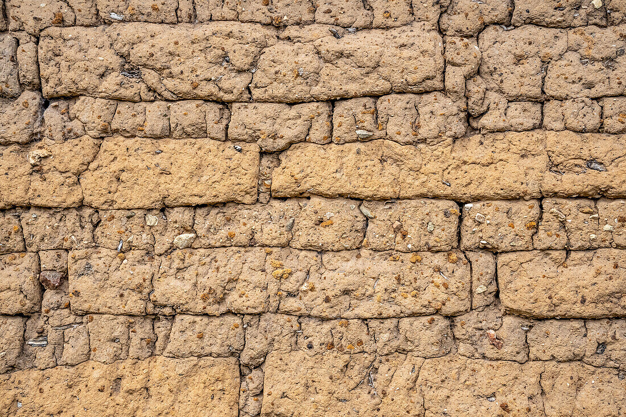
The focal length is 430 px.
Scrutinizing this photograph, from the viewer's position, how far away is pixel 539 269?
6.57 feet

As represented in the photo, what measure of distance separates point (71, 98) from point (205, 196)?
0.83m

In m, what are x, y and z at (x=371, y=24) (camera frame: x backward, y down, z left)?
(-2.05, -0.88, -0.28)

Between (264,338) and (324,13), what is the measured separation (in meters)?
1.59

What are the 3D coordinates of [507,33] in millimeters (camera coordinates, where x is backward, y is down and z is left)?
(-2020, -826, -921)

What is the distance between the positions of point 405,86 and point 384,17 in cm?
35

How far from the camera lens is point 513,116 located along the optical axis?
2.02m

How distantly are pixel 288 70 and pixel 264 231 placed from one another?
30.8 inches

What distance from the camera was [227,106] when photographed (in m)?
2.10

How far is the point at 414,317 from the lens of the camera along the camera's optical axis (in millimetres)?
2057

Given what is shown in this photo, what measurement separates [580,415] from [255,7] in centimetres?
245

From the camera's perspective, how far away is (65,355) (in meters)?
2.09

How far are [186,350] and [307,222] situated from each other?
0.86 meters

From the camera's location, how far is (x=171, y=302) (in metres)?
2.08

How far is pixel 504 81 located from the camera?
2.02 m

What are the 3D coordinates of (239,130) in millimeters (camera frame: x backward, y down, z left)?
(-2076, -379, 355)

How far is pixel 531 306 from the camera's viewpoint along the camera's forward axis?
2.00 metres

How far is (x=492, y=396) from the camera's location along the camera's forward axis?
201 cm
